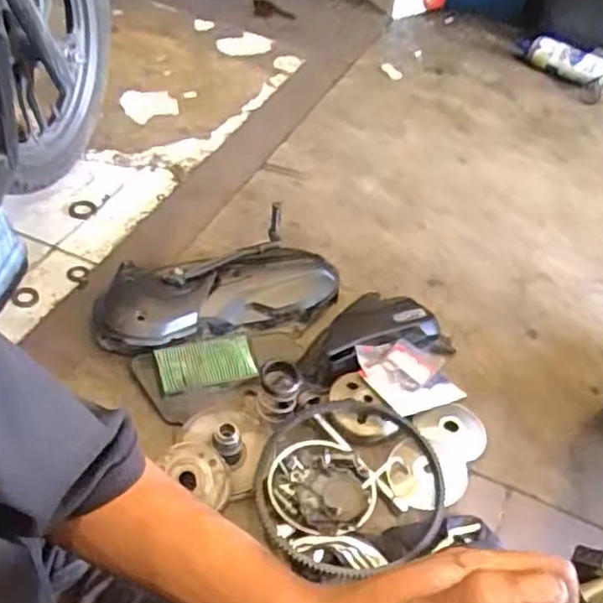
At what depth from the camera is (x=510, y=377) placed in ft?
3.817

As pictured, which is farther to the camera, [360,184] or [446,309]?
[360,184]

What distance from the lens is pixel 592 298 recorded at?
4.530ft

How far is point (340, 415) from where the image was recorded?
101.7cm

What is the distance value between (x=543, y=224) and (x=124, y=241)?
0.898 metres

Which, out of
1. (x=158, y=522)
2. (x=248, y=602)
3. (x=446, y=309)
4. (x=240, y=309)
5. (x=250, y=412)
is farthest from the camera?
(x=446, y=309)

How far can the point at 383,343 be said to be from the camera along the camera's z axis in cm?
111.7

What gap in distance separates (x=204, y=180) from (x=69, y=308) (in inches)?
17.70

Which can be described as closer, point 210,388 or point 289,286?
point 210,388

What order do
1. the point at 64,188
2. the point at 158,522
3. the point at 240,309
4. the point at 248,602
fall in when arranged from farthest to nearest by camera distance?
1. the point at 64,188
2. the point at 240,309
3. the point at 158,522
4. the point at 248,602

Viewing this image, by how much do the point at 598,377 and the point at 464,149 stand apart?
68.6 centimetres

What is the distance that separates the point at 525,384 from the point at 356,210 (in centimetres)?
53.6

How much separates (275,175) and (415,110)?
0.474 meters

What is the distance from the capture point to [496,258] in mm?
1429

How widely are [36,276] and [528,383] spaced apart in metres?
0.912

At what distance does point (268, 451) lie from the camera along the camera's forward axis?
0.953m

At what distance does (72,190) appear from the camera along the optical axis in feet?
4.778

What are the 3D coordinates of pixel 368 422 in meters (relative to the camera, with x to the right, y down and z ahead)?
(0.103, 0.191, 1.021)

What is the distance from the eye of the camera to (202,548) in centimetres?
32.7

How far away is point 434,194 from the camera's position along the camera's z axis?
1.536m

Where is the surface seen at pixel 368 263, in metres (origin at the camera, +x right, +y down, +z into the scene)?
(0.131, -0.067, 1.380)

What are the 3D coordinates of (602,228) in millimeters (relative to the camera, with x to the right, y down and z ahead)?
(646, -143, 1535)

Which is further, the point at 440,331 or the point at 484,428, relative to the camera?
the point at 440,331
